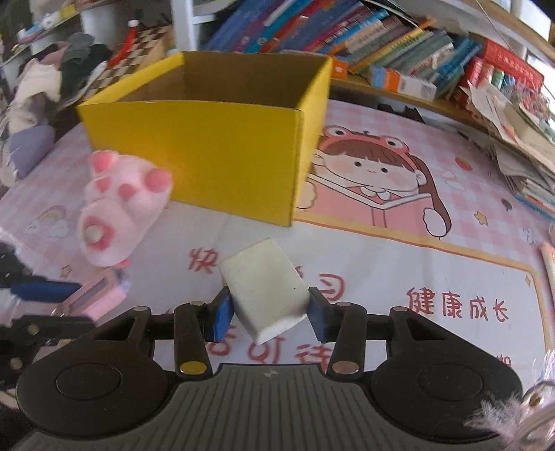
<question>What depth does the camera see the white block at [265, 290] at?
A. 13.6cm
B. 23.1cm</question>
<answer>A.</answer>
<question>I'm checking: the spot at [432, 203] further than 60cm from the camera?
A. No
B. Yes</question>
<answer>A.</answer>
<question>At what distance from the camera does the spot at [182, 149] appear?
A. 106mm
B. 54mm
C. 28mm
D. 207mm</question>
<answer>D.</answer>
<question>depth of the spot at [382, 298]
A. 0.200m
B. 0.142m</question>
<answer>A.</answer>
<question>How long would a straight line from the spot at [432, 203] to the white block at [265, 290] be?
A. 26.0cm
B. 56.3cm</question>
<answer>A.</answer>
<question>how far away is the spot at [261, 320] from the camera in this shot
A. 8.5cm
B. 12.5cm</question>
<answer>B.</answer>
